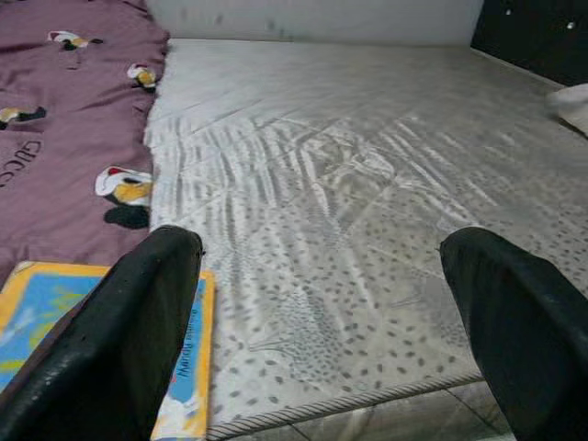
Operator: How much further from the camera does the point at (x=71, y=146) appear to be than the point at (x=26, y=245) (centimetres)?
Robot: 16.6cm
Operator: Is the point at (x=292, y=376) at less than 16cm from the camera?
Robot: no
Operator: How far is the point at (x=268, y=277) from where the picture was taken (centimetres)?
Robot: 41.1cm
